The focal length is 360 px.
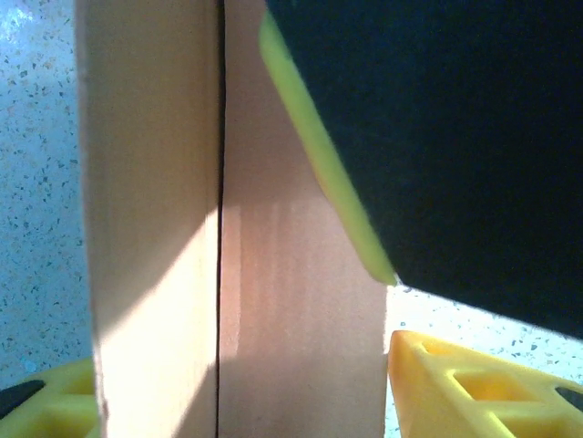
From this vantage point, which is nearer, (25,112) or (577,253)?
(577,253)

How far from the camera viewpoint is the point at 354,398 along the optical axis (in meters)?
0.080

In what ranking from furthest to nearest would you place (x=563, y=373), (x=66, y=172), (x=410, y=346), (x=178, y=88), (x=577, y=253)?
(x=66, y=172) → (x=563, y=373) → (x=410, y=346) → (x=178, y=88) → (x=577, y=253)

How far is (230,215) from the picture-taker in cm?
7.2

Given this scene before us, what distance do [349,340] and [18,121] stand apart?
0.219 m

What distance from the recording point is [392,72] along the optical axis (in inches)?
1.23

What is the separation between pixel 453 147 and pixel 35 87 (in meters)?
0.235

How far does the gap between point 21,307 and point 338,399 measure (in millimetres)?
209

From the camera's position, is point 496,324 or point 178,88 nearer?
point 178,88

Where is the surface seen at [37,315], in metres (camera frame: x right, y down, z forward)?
(-0.147, 0.056, 0.203)

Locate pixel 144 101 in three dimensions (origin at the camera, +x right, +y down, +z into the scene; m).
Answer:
(-0.020, -0.016, 0.047)

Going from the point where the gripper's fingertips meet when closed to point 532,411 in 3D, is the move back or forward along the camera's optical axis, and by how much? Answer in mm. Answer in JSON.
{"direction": "back", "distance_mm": 37}

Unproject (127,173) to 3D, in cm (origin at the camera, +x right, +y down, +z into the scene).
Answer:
(-2.1, -0.6, 4.4)

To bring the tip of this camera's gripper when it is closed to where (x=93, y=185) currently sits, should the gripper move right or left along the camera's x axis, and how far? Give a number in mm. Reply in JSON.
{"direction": "left", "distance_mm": 23}

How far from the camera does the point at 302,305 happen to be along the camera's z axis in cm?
7.7

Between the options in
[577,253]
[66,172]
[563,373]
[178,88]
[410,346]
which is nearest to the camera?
[577,253]

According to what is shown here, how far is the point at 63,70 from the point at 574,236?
0.234m

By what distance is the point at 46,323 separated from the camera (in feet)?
0.665

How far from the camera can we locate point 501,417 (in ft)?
0.185

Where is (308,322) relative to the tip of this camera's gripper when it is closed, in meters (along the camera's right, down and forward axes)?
(0.002, -0.011, -0.015)

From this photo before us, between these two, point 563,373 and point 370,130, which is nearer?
point 370,130

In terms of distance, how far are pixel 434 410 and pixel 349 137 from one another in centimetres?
5.3

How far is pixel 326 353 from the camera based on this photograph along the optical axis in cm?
8.0

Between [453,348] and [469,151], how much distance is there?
6.3 centimetres

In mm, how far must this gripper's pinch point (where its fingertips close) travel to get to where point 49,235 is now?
176

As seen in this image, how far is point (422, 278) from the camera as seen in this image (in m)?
0.038

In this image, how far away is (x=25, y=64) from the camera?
194 mm
